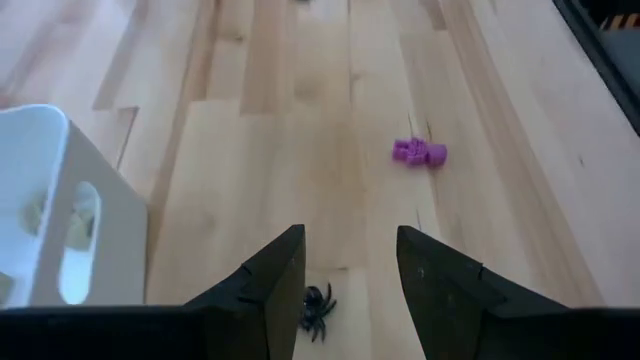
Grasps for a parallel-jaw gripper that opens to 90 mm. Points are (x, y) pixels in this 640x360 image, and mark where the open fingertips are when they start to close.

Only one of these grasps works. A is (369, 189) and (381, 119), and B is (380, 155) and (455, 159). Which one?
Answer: B

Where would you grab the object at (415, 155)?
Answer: [[417, 134], [417, 179]]

